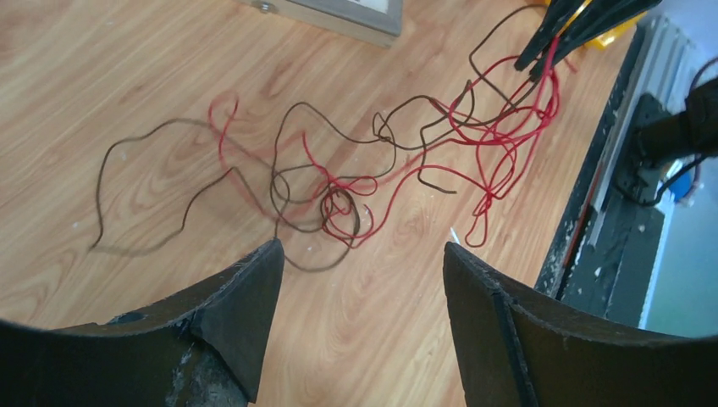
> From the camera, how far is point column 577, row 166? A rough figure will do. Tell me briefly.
Approximately 493 mm.
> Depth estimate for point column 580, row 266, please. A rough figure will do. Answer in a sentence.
Its depth is about 449 mm.
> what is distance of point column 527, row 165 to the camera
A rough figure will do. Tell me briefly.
Close to 460 mm.
